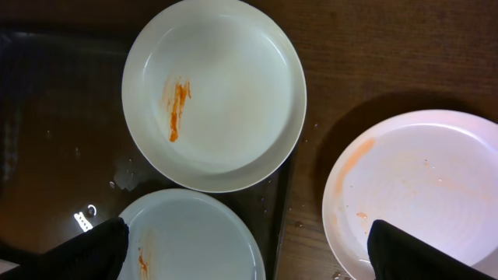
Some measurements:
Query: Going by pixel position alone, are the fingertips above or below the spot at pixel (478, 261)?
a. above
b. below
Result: a
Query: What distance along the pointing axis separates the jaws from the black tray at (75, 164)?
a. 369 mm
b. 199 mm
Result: b
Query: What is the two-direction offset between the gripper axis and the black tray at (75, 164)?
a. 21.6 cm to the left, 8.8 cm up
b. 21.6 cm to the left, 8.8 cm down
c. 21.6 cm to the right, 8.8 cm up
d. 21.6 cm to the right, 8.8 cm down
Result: b
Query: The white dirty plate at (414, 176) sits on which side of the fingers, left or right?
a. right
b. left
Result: a
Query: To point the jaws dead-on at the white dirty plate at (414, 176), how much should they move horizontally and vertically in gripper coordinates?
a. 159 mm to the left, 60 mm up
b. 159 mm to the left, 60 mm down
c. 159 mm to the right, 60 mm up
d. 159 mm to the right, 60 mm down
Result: d
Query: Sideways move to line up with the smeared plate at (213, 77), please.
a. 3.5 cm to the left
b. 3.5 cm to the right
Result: a
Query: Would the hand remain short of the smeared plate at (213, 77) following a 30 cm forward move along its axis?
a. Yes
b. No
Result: b
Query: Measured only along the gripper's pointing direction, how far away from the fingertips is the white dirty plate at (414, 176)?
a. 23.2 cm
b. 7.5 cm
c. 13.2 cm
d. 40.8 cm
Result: c
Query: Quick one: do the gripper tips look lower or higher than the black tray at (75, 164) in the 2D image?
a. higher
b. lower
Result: b
